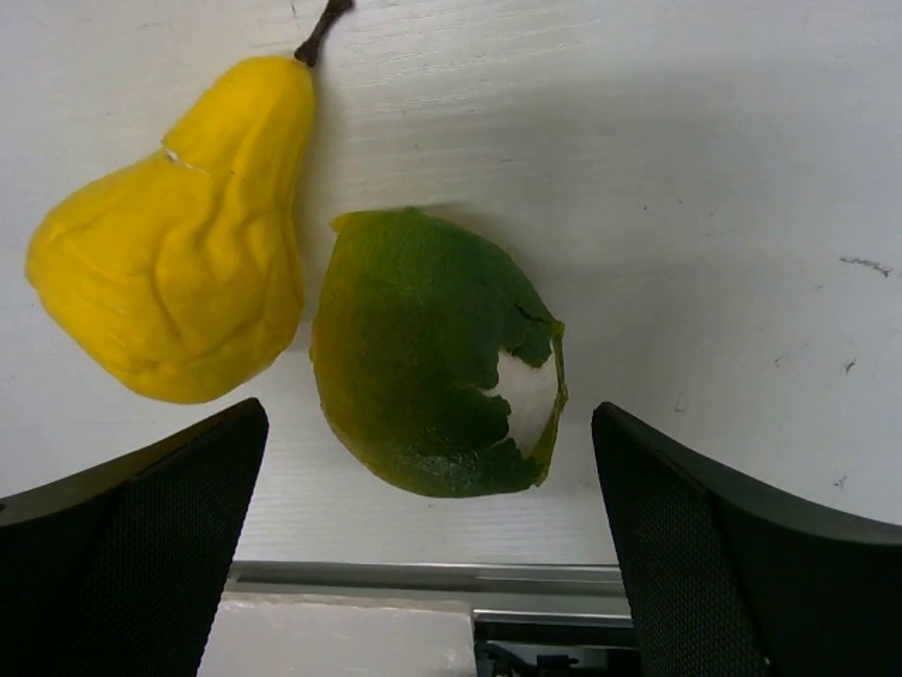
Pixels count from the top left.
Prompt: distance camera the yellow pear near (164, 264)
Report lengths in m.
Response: That's 0.120 m.

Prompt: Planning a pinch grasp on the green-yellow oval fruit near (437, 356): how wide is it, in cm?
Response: Probably around 6.8 cm.

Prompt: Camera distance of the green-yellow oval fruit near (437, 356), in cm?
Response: Roughly 12.1 cm.

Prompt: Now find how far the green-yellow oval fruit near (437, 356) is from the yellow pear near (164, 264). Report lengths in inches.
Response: I get 2.5 in.

